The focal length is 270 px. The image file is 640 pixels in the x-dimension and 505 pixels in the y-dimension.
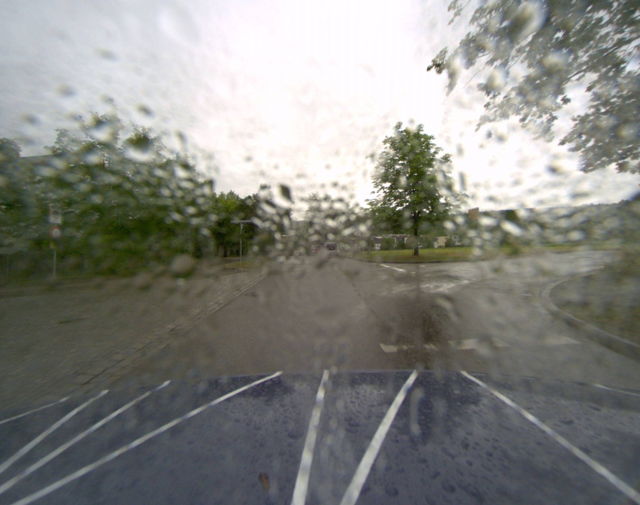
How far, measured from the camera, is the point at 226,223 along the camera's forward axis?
999 inches

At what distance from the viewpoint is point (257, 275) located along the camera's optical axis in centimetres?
1370

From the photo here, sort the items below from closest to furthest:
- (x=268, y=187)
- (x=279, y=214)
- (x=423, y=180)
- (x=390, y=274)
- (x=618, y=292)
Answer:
(x=618, y=292), (x=390, y=274), (x=423, y=180), (x=279, y=214), (x=268, y=187)

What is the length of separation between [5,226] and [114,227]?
5.71 metres

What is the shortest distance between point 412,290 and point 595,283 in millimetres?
5199

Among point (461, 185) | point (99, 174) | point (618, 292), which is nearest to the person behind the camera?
point (618, 292)

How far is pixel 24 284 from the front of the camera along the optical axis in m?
13.6

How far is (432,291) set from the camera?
7.97 meters

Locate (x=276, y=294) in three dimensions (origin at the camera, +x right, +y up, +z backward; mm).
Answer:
(-1324, -1268, -8354)

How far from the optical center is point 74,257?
14.2m

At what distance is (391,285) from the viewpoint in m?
9.16

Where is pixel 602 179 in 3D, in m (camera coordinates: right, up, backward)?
(4.75, 1.23, -4.26)

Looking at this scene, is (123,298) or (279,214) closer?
(123,298)

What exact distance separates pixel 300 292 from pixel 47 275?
15417mm

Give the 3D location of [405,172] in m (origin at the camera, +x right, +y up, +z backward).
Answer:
(6.18, 5.80, -18.62)

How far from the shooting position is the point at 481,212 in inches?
566

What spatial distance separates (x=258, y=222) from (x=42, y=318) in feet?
55.1

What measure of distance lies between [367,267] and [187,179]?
1611cm

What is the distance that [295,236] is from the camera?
232 feet

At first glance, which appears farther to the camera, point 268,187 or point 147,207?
point 268,187

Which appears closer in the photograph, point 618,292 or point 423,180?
point 618,292

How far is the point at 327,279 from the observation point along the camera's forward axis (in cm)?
1096

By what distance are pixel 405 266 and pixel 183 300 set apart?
1101 centimetres
